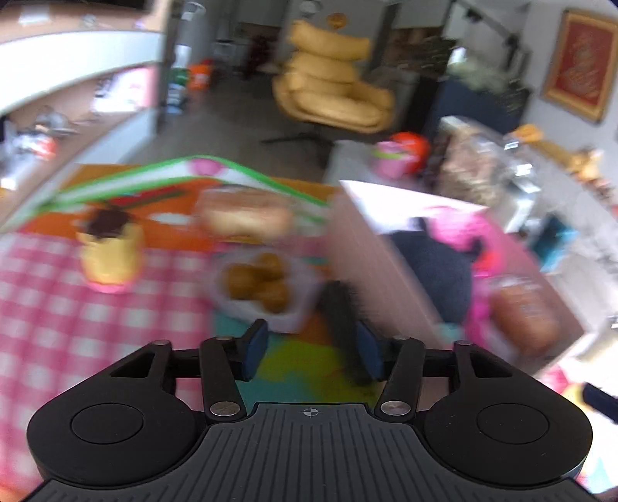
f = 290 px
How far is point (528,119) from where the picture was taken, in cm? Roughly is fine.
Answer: 177
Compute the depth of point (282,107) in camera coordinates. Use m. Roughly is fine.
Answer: 1.55
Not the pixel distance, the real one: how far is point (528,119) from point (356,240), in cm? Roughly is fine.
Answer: 269
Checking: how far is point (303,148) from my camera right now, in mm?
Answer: 2043
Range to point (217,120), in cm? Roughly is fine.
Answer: 219
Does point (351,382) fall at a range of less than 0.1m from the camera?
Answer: no
